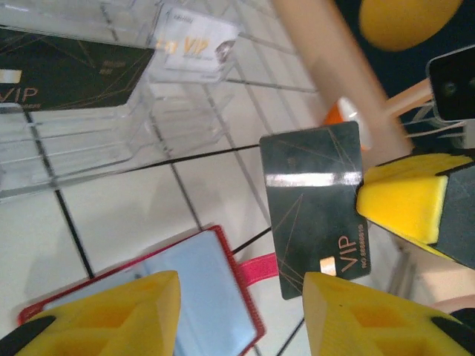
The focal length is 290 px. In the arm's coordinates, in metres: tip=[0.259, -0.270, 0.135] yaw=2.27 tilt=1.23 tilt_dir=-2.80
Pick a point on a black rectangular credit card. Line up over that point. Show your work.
Black rectangular credit card: at (312, 166)
Where the gripper would land: (84, 330)
Error right in the picture ≈ 0.039 m
Error up in the picture ≈ 0.064 m
Picture right, in the arm's axes = (cos(yaw), sin(yaw)) = (cos(2.27), sin(2.27)) = (-0.644, 0.765)
Picture up, in the arm's axes = (-sin(yaw), cos(yaw)) = (-0.765, -0.644)
Move = error right · picture right + error up · picture up = 0.039 · (-0.644, 0.765) + 0.064 · (-0.765, -0.644) = (-0.074, -0.011) m
Target = tip + move = (0.259, -0.270) + (-0.074, -0.011) = (0.185, -0.281) m
Distance to move = √((-0.074)² + (-0.011)²) = 0.075 m
Lined up before moving (within 0.02 m)? 0.075 ≥ 0.02, so no
